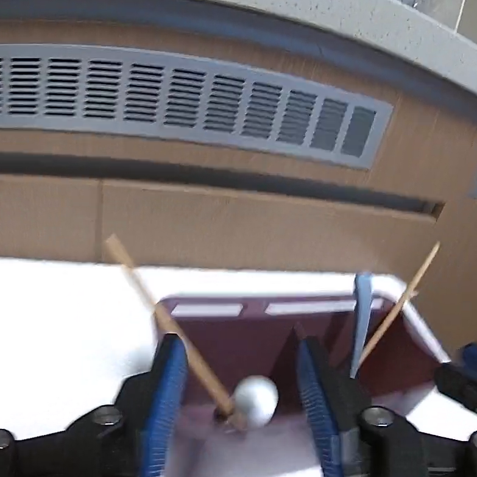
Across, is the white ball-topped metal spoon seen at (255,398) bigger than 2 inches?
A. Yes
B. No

B. No

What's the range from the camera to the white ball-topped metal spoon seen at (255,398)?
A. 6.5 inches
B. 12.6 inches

A. 6.5 inches

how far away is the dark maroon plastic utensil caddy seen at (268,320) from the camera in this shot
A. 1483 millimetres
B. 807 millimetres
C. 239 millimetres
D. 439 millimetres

C. 239 millimetres

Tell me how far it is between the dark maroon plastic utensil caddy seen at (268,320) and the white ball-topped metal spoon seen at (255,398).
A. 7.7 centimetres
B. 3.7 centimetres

A. 7.7 centimetres

